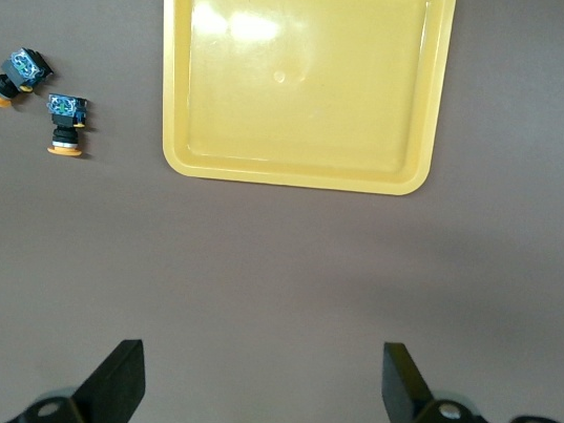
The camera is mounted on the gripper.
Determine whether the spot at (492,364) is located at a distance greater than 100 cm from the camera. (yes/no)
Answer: no
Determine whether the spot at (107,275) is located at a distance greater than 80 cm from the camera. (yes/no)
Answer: no
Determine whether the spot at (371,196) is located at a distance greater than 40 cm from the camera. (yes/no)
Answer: yes
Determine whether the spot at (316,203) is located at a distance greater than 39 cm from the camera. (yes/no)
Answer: yes
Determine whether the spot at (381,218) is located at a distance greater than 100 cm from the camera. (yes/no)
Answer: no
